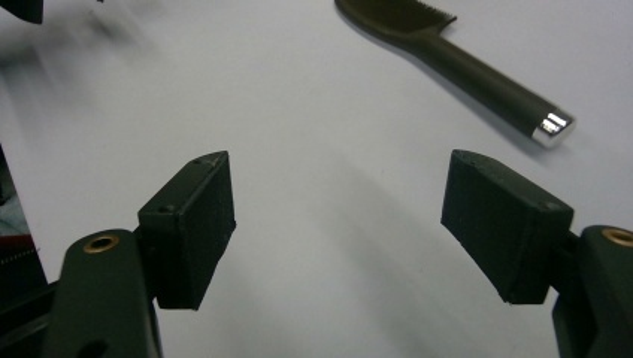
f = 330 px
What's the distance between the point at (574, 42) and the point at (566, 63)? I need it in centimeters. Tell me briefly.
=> Somewhere around 2.0 cm.
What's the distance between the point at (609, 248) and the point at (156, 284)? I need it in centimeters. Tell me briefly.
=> Somewhere around 9.5 cm.
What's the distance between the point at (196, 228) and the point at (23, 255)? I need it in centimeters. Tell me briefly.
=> Somewhere around 21.9 cm.
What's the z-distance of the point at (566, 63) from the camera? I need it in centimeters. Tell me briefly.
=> Maybe 20.0 cm.
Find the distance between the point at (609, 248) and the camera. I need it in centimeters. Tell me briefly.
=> 6.4 cm.
